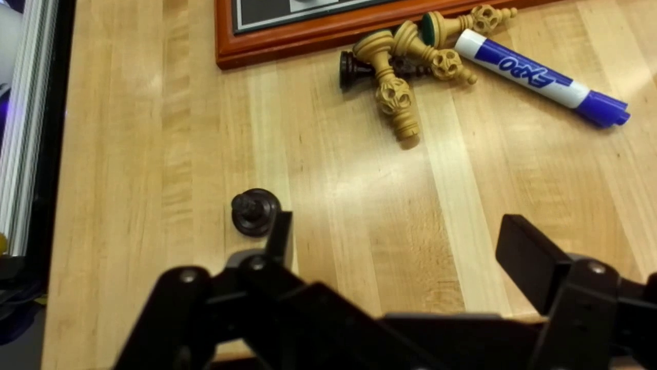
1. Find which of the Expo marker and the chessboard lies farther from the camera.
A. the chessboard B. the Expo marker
A. the chessboard
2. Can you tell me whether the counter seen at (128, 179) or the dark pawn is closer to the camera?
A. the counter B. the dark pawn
B. the dark pawn
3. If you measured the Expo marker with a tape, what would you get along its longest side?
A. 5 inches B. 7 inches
A. 5 inches
